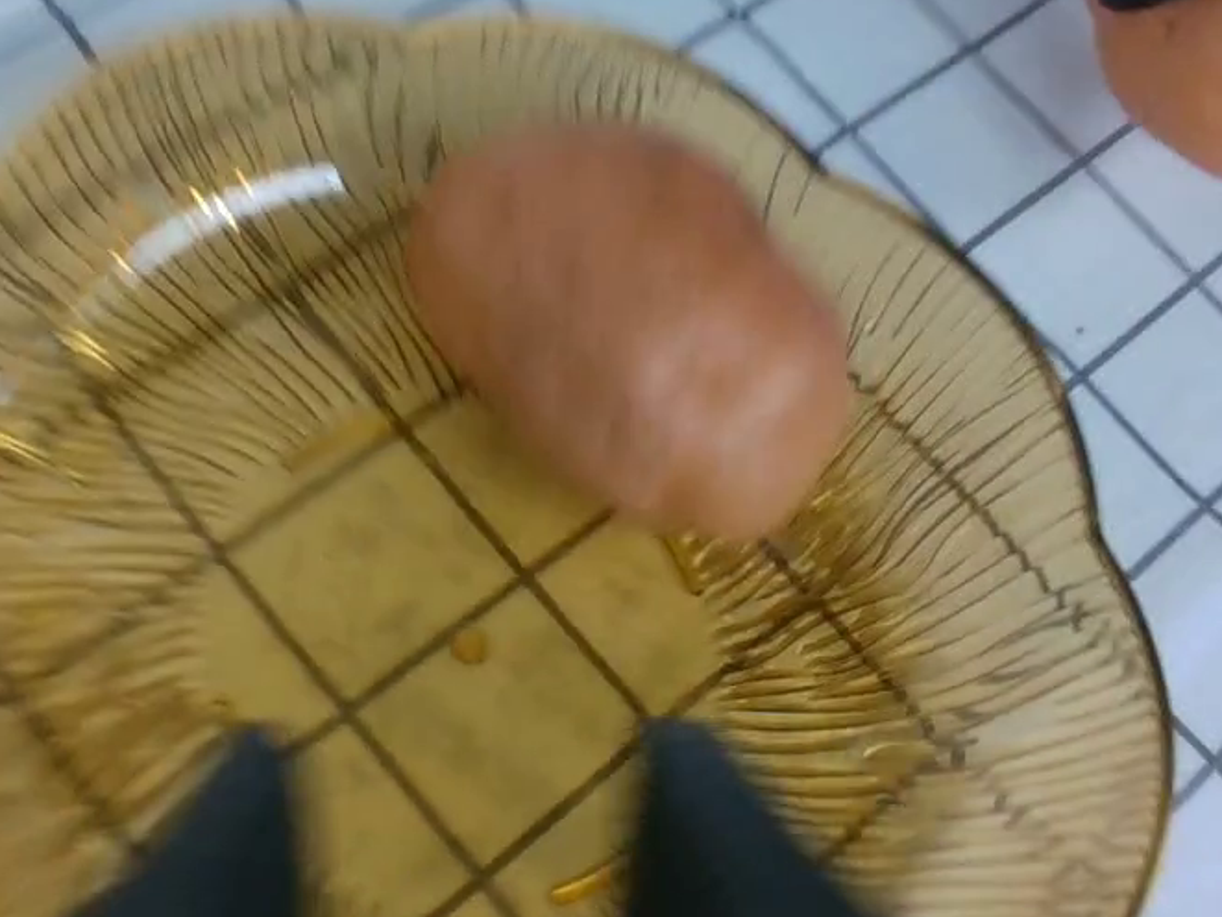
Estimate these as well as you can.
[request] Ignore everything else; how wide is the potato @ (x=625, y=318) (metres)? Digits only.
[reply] 0.062
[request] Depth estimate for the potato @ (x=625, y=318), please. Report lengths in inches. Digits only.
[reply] 11.8
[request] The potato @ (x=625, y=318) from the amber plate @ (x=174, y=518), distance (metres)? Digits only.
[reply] 0.098
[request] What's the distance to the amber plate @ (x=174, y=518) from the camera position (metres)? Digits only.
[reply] 0.329
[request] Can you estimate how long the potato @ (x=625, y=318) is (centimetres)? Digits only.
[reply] 9.3
